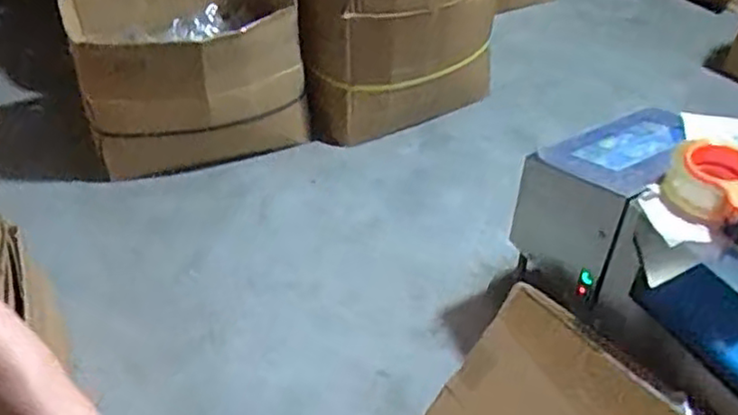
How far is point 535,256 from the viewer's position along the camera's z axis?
1.105m

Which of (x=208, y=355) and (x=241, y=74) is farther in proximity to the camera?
(x=241, y=74)

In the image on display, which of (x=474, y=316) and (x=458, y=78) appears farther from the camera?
(x=458, y=78)

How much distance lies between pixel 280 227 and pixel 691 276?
2.519 feet

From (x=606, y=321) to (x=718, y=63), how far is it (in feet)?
3.086

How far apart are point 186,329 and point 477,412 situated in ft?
2.088

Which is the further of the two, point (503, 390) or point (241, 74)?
point (241, 74)

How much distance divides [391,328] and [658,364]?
1.423ft

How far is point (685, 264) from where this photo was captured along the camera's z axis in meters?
0.846

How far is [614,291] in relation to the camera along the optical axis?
3.102 feet

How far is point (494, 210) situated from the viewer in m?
1.346

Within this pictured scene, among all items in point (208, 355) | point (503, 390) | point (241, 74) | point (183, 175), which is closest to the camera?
point (503, 390)

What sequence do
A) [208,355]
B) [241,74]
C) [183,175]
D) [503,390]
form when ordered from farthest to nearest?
[183,175], [241,74], [208,355], [503,390]

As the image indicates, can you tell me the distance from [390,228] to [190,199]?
0.417 m

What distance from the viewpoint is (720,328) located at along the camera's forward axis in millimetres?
833

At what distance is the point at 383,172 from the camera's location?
1448 millimetres

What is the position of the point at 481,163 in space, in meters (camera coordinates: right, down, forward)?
(0.227, -0.090, 1.411)

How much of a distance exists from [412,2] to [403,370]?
0.663 metres

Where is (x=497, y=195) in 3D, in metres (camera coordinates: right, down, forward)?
(0.251, -0.025, 1.368)

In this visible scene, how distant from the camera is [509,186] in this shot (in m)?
1.377

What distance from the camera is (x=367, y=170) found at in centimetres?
145.3

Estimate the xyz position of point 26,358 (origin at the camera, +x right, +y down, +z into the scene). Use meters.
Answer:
(-0.181, 0.080, 0.364)

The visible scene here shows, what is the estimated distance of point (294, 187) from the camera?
4.648 ft
